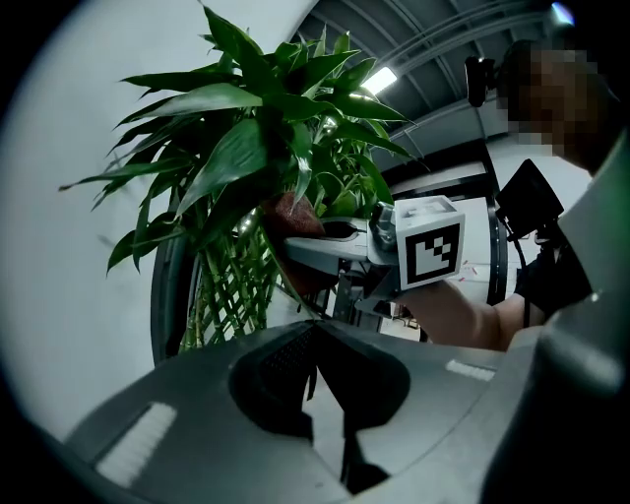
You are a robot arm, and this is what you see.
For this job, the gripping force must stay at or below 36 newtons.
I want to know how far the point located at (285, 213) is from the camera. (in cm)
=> 15.2
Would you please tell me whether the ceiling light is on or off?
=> The ceiling light is on.
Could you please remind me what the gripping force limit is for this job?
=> The gripping force limit is 36 newtons.
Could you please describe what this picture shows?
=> A fisheye view over a dark gripper shows a leafy green plant, a second gripper device with a black-and-white square marker beside it, and a person on the right in an indoor space.
